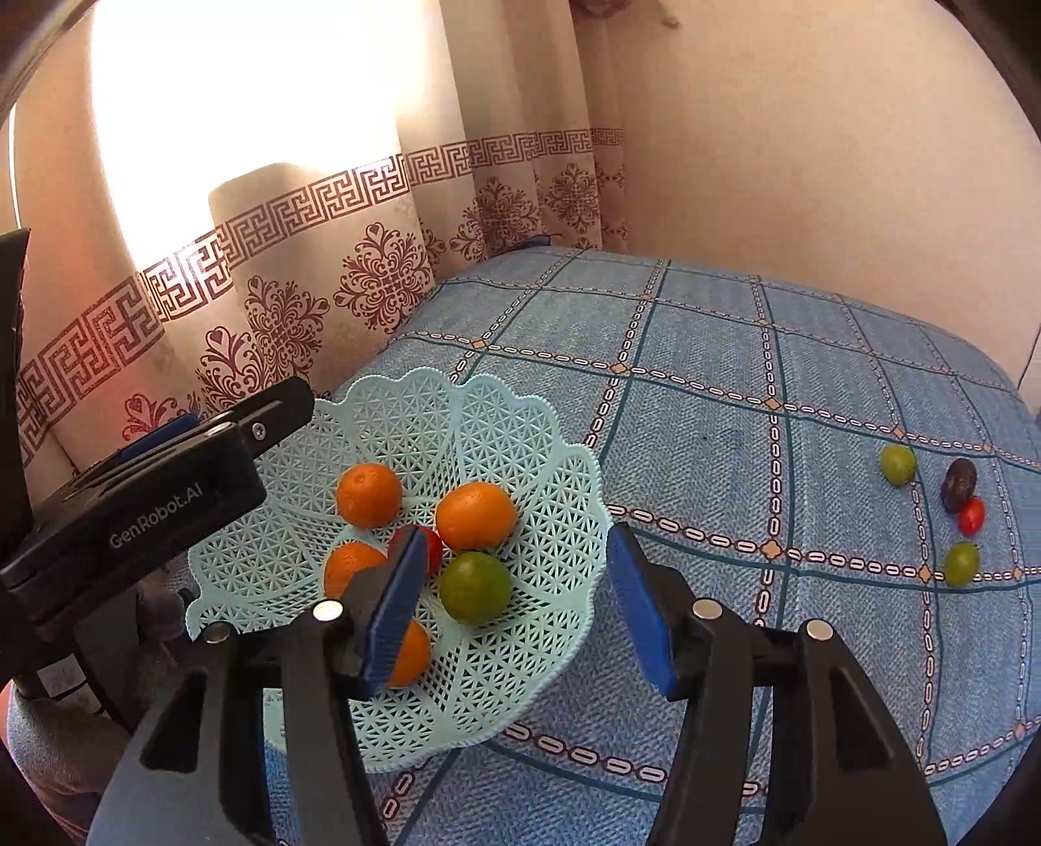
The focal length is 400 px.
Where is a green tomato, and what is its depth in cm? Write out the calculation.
Location: (474, 586)
Edge pixels: (436, 588), (513, 588)
Size in pixels = 513 - 436 = 77 px
True size ≈ 3.4 cm
Depth = focal length · true size / size in pixels = 400 · 3.4 / 77 = 17.7 cm
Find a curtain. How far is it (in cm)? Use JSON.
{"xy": [293, 274], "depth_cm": 37.3}
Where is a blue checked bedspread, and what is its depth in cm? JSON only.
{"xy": [716, 390], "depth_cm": 28.3}
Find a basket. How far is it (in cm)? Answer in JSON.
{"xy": [559, 469], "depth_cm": 19.8}
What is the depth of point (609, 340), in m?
0.34
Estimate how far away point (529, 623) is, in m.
0.16
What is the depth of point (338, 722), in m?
0.04
